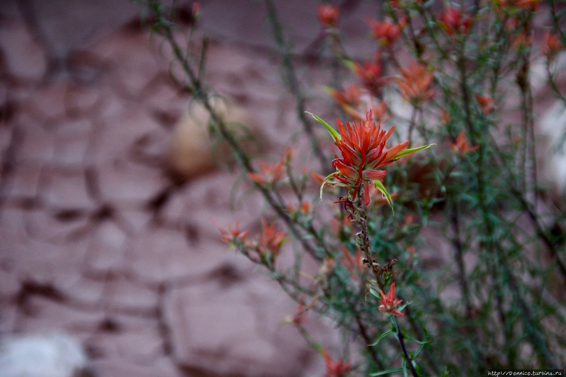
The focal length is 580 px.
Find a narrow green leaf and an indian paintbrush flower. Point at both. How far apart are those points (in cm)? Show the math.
Narrow green leaf: pixel (411, 151), depth ≈ 27.6 cm
Indian paintbrush flower: pixel (363, 155), depth ≈ 30.0 cm
Difference in the image plane ≈ 1.9 cm
Depth difference = 30.0 - 27.6 = 2.4 cm
Distance = √(difference in the image plane² + depth difference²) = √(1.9² + 2.4²) = 3.1 cm
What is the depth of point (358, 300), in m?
0.44
